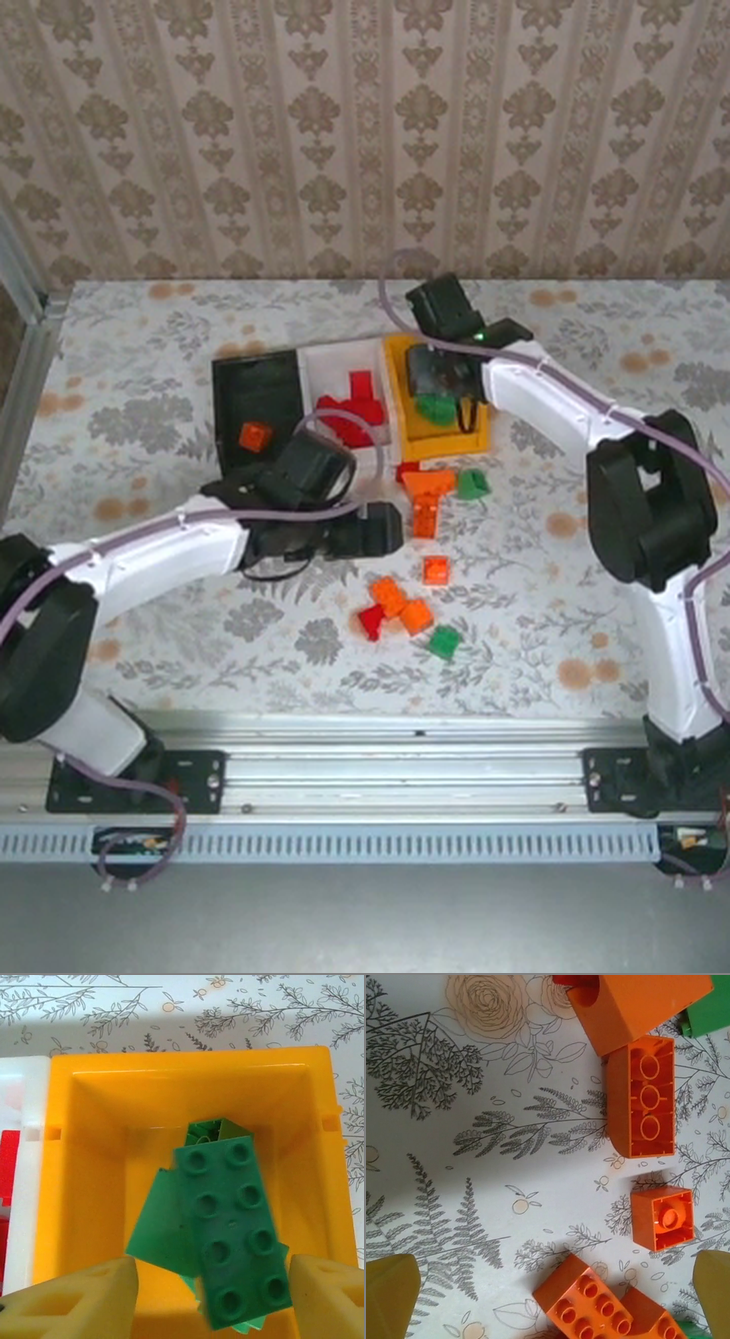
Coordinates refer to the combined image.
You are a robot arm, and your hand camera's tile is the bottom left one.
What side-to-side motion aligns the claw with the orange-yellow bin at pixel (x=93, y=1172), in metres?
Left: 0.057 metres
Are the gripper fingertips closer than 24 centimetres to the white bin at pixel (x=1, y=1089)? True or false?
True
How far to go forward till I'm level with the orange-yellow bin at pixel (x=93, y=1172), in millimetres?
56 millimetres
